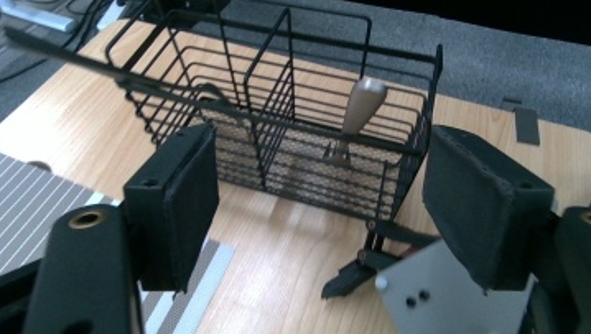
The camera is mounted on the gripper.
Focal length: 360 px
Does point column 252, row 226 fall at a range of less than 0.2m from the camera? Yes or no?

no

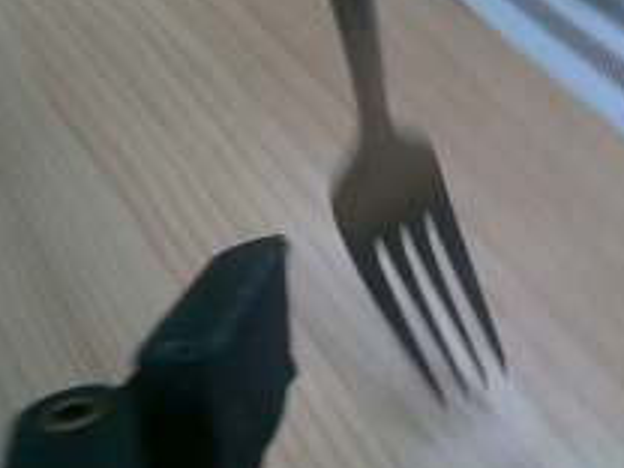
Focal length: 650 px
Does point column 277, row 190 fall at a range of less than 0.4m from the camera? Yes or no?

yes

